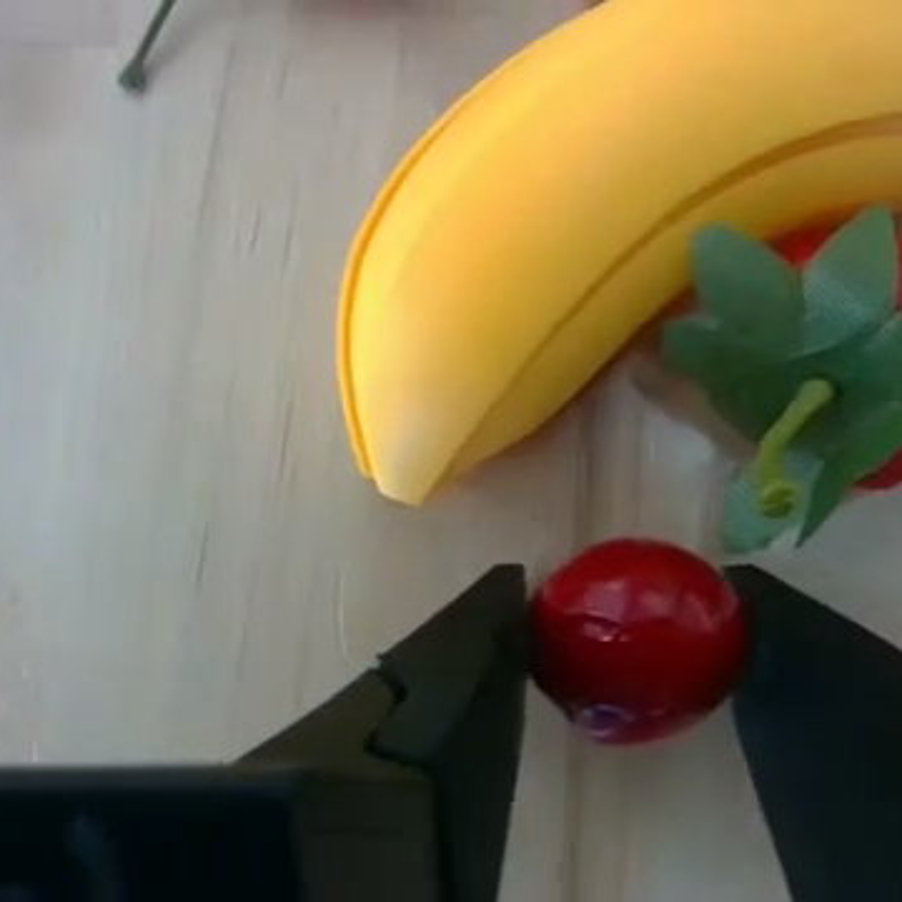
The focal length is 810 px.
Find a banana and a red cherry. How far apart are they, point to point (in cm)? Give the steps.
Banana: at (752, 114), depth ≈ 8.7 cm
Red cherry: at (635, 615), depth ≈ 9.0 cm
Offset in the image plane ≈ 5.6 cm
Depth offset = 9.0 − 8.7 = 0.3 cm
Total distance = √(offset in the image plane² + depth offset²) = √(5.6² + 0.3²) = 5.6 cm
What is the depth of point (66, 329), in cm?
12.0
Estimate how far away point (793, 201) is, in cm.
9.3
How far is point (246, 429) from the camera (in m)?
0.12
